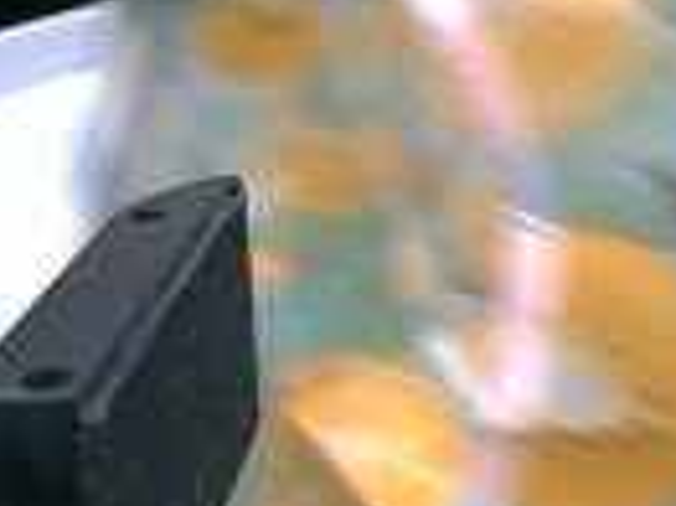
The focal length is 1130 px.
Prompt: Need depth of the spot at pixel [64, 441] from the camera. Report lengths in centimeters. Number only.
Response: 7.1

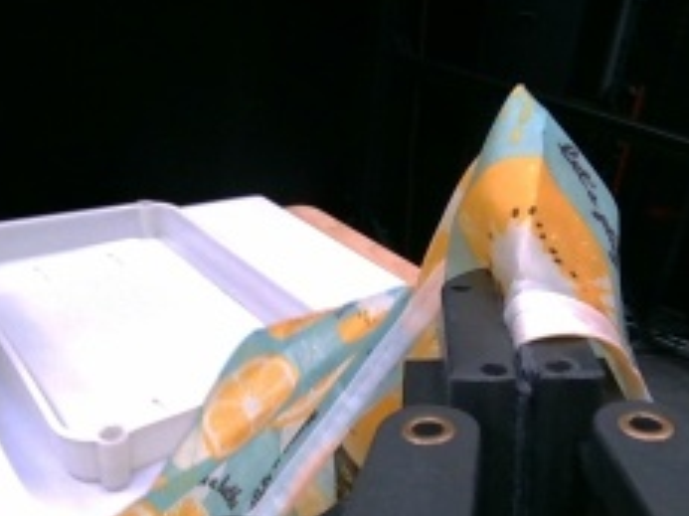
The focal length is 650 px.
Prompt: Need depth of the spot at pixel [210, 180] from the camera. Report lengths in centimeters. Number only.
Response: 157.6

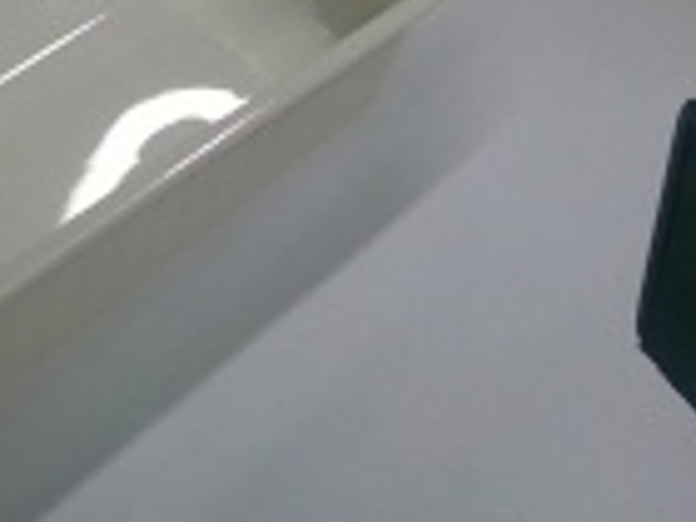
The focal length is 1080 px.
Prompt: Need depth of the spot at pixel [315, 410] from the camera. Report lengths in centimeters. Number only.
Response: 19.9

